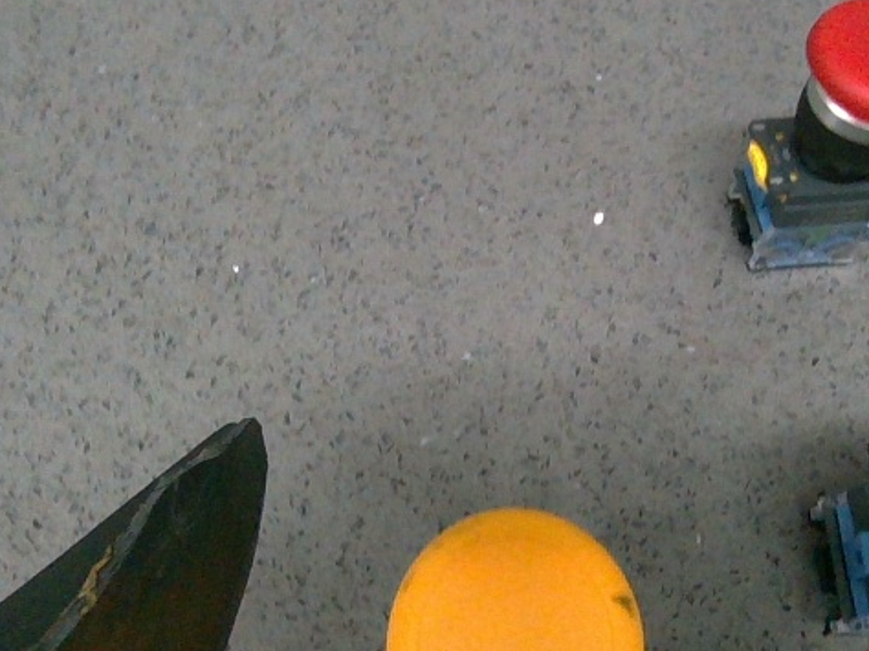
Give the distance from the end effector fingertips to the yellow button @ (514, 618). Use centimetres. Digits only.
2.7
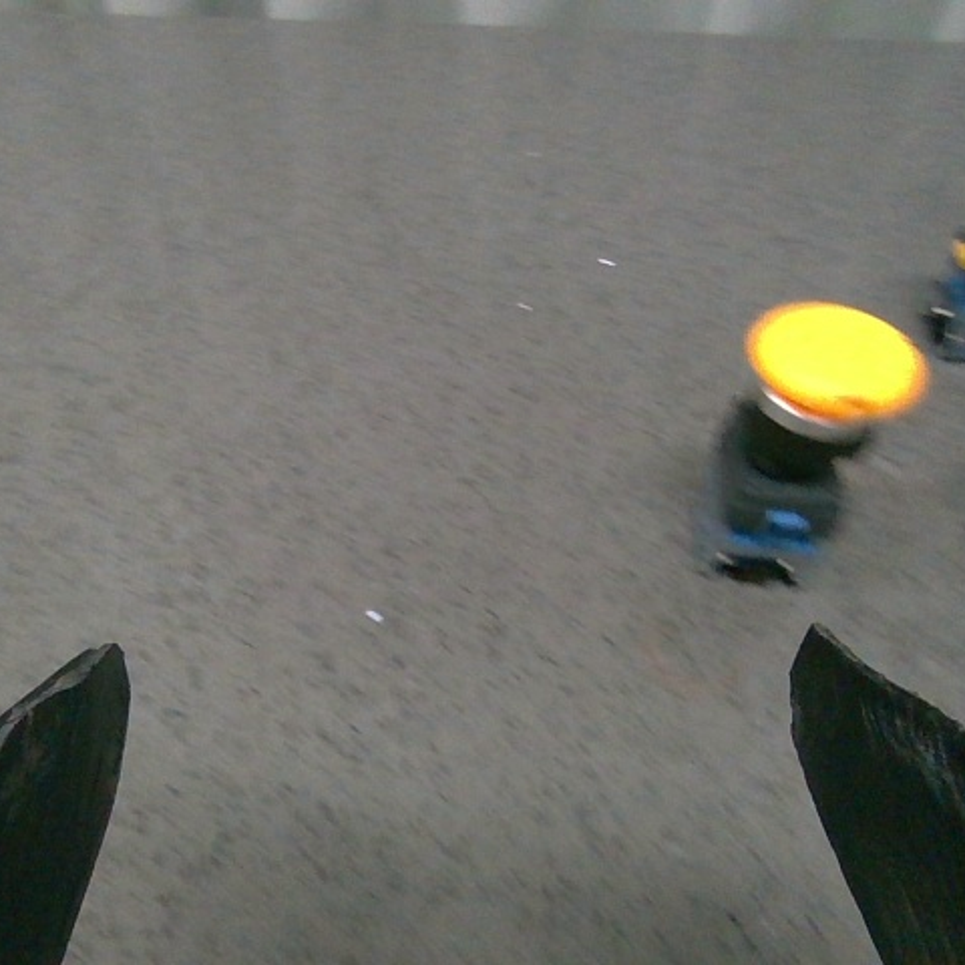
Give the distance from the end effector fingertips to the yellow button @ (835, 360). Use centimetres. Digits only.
15.5
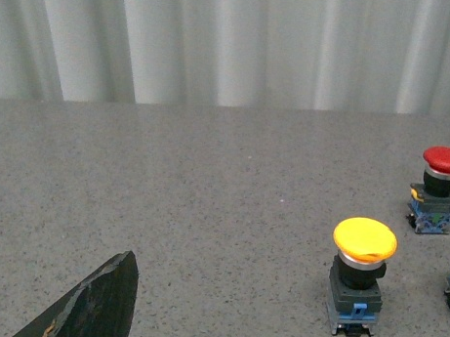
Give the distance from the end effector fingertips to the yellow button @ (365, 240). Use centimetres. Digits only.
14.7
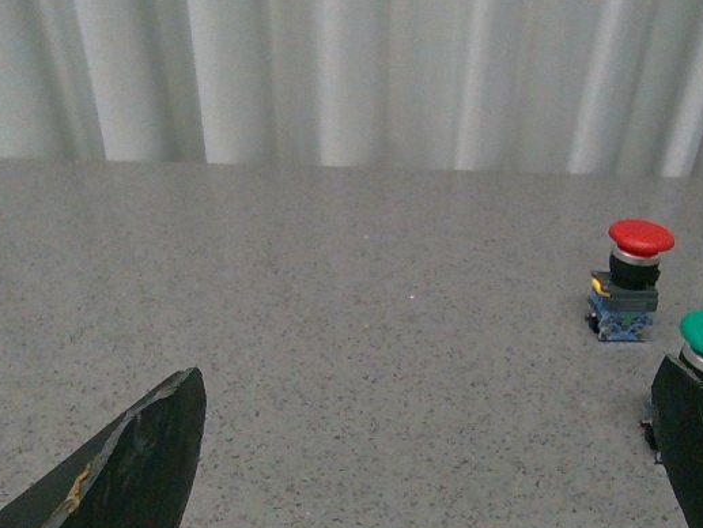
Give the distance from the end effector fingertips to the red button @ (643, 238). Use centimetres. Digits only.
28.2
